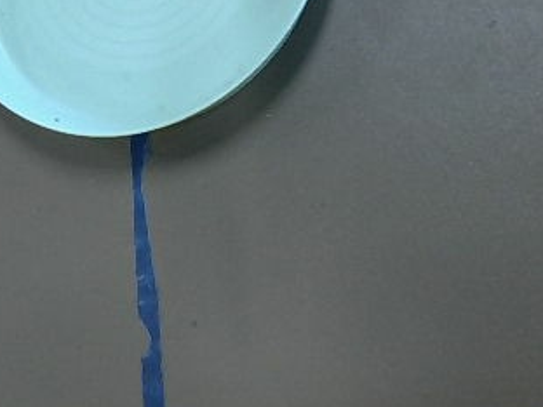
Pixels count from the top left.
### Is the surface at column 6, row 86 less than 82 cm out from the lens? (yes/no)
Yes.

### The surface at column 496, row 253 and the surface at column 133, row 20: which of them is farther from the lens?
surface at column 133, row 20

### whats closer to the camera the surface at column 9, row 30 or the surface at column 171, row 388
surface at column 171, row 388

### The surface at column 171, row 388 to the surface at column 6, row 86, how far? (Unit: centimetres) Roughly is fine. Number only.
16

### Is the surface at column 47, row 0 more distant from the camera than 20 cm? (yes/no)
Yes.

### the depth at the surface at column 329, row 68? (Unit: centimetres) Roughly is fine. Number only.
35

